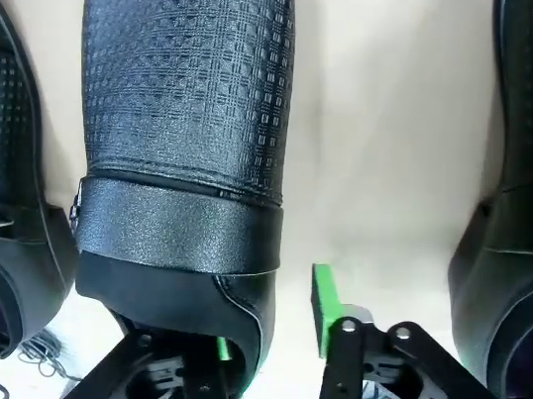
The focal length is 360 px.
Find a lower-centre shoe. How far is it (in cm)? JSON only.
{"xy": [189, 27], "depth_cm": 9.3}
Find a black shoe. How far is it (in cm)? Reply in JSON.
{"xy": [13, 247], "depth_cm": 17.2}
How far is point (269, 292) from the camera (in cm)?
11.0
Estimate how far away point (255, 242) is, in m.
0.10
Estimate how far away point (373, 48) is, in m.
0.14
